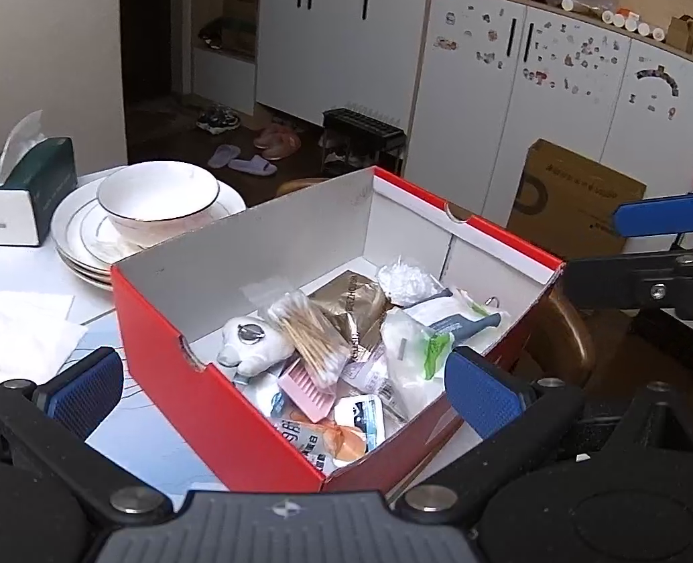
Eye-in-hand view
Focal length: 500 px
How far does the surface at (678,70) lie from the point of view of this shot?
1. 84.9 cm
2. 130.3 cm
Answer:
2
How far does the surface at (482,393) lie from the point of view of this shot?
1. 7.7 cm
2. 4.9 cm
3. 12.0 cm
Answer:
3
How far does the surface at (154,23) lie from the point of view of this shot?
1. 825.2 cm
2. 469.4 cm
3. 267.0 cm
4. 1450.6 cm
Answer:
3
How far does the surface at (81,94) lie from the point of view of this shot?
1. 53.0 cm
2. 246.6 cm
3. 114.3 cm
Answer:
3
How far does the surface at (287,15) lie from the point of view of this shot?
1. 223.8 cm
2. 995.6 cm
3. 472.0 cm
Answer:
1
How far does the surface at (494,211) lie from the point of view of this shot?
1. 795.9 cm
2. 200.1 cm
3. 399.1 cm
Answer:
2
